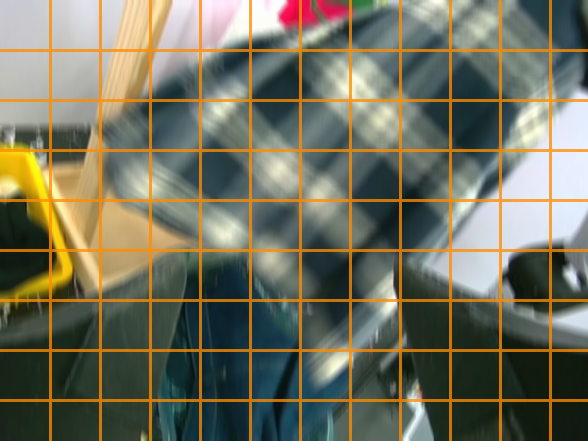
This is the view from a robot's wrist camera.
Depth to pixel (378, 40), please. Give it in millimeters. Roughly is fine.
About 231 mm

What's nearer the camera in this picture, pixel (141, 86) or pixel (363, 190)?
Pixel (363, 190)

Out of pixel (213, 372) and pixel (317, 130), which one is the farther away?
Pixel (213, 372)

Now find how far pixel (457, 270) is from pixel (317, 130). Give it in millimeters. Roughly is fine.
About 879 mm

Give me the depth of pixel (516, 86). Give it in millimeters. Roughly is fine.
About 235 mm

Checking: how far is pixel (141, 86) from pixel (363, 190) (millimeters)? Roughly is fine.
About 273 mm

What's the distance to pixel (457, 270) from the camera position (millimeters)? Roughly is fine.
About 984 mm

